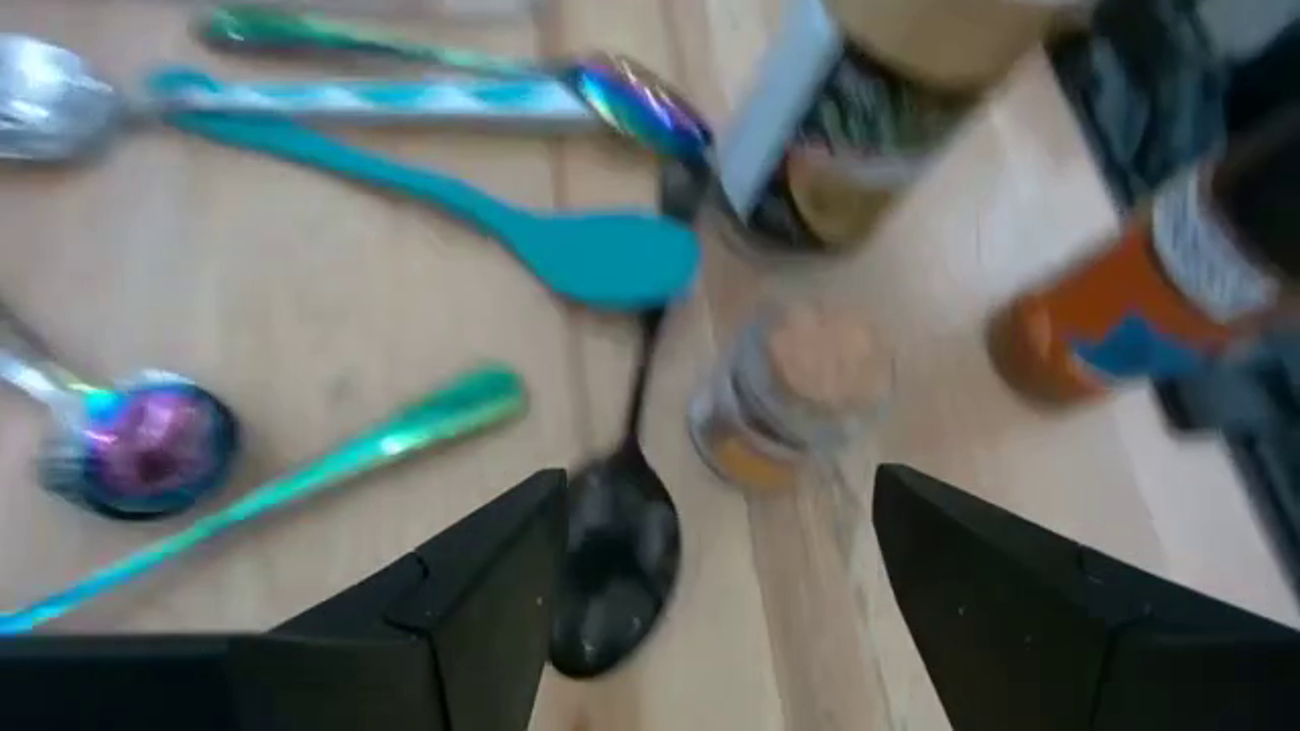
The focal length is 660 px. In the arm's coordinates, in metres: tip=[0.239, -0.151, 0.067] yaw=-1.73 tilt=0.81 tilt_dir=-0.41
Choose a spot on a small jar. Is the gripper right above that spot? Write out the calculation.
Small jar: pixel (789, 386)
Going straight down, the gripper lands at: (630, 551)
Error right in the image ≈ 0.024 m
Error up in the image ≈ 0.027 m
Image right, in the arm's axes = (cos(yaw), sin(yaw)) = (cos(-1.73), sin(-1.73)) = (-0.159, -0.987)
Image up, in the arm's axes = (-sin(yaw), cos(yaw)) = (0.987, -0.159)
Move = error right × image right + error up × image up = 0.024 × (-0.159, -0.987) + 0.027 × (0.987, -0.159) = (0.023, -0.028) m
Goal = tip + move = (0.239, -0.151) + (0.023, -0.028) = (0.262, -0.179) m
Distance to move = √(0.023² + (-0.028)²) = 0.036 m
Lined up (within 0.02 m)? 0.036 ≥ 0.02, so no
